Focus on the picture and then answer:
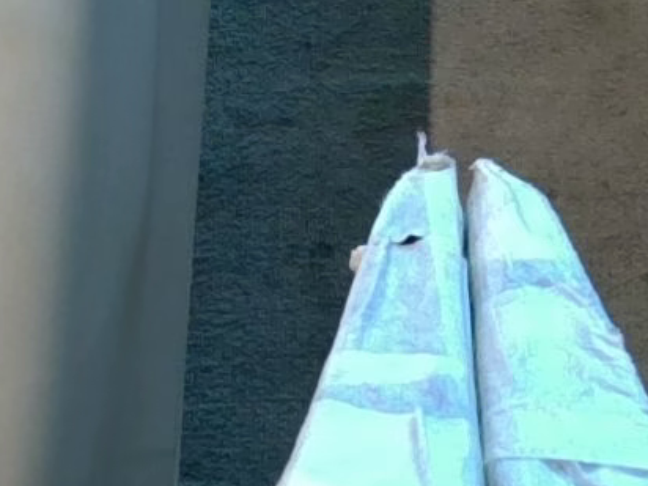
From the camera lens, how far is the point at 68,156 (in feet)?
0.904

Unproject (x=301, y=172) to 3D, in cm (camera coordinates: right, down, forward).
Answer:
(-1.5, -4.8, 70.5)

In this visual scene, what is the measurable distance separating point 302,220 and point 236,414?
137 mm

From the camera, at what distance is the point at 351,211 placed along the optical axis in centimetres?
69.5

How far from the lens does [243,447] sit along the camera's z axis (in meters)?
0.669

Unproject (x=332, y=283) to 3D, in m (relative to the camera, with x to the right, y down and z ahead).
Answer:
(0.007, 0.028, 0.686)

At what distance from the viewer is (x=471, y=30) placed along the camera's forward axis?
719 mm

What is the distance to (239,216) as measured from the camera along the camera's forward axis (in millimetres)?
701

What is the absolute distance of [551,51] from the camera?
0.712m

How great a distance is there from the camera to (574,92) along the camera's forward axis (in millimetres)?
705

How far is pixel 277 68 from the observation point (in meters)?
0.720

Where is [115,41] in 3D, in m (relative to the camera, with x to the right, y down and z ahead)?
(-0.060, -0.058, 0.299)

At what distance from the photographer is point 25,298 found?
0.867 feet
